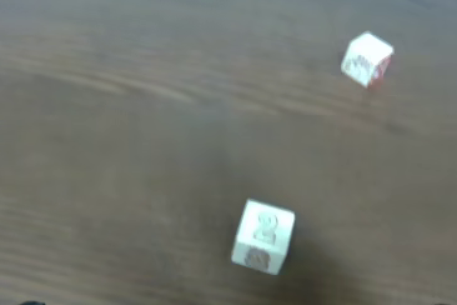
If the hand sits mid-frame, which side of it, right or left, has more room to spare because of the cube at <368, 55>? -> left
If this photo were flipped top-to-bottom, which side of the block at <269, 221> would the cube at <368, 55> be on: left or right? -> right
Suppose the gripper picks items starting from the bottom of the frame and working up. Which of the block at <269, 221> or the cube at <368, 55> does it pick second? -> the cube
